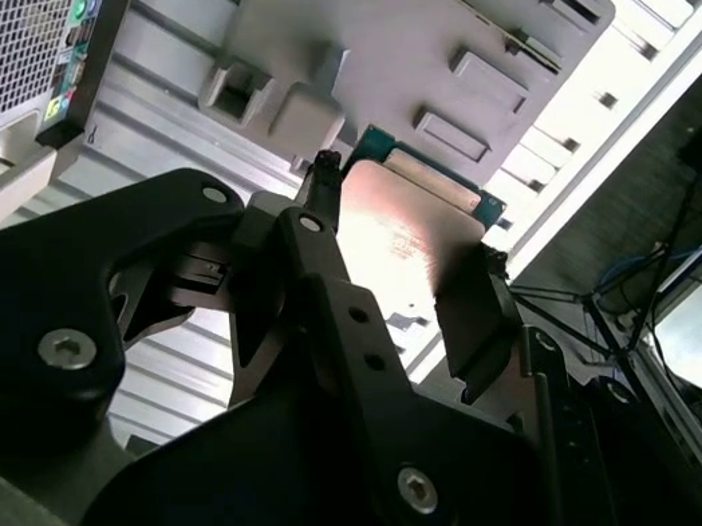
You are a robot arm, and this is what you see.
Input: How far back from the lens is point 379,48? Reply in plain English.
Output: The depth is 36.3 centimetres.
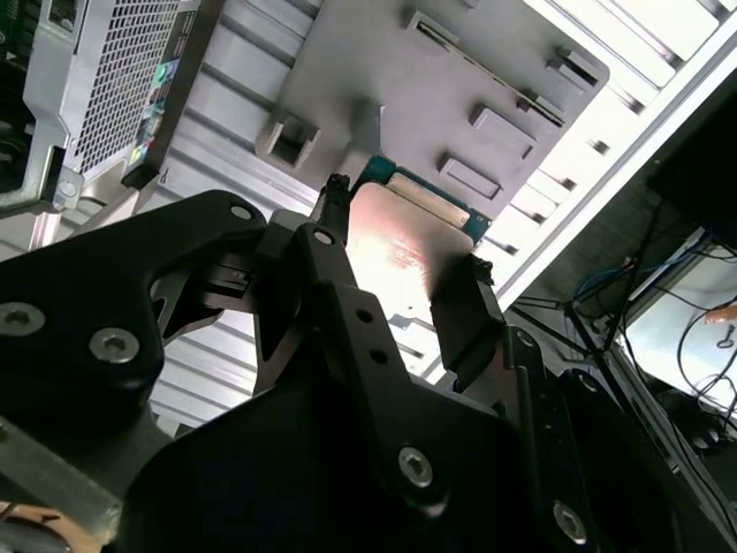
Input: How far back from the lens is point 489,419? Reply in plain English.
Output: The depth is 8.7 centimetres.
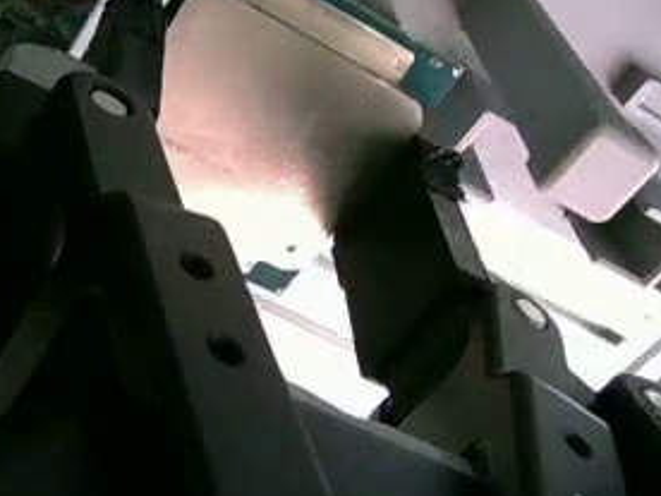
Input: How far back from the lens is point 544,334? Reply in plain English.
Output: The depth is 12.2 centimetres.
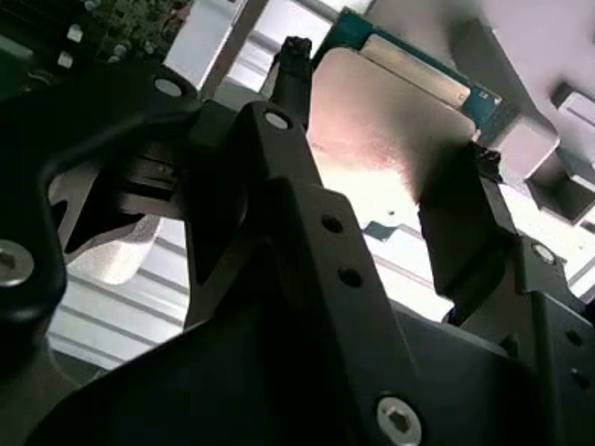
Input: How far back from the lens is point 300,279? Reply in plain English.
Output: The depth is 7.8 centimetres.
